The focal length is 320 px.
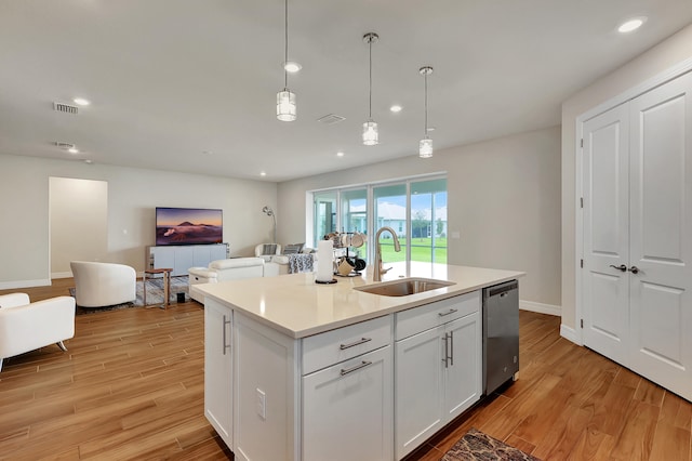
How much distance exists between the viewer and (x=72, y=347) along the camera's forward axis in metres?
3.41

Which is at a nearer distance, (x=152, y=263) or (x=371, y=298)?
(x=371, y=298)

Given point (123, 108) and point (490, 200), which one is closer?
point (123, 108)

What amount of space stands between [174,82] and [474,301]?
10.9 ft

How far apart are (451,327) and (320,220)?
7.23 metres

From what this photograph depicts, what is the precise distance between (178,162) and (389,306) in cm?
701

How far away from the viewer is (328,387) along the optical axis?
4.41 feet

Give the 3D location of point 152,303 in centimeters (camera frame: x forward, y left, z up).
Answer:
(527, 320, -121)

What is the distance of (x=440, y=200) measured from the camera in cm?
611

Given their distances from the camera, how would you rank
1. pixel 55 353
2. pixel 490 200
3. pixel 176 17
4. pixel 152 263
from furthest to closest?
pixel 152 263, pixel 490 200, pixel 55 353, pixel 176 17

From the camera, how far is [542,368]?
9.61ft

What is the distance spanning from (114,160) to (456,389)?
782 cm

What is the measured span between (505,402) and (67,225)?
417 inches

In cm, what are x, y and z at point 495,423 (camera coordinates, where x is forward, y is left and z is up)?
(212, -99, -128)

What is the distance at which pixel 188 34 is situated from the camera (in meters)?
2.33

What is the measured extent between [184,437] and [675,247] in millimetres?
3772

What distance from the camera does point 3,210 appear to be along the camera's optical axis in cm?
619

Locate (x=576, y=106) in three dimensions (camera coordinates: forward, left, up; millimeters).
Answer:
(3512, -2546, 1365)

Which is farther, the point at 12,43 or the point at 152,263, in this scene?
the point at 152,263

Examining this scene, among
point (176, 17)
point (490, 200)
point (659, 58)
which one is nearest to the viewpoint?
point (176, 17)

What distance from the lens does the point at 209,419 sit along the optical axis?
196cm

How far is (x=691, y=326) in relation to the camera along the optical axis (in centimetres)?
236

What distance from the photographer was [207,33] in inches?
91.1
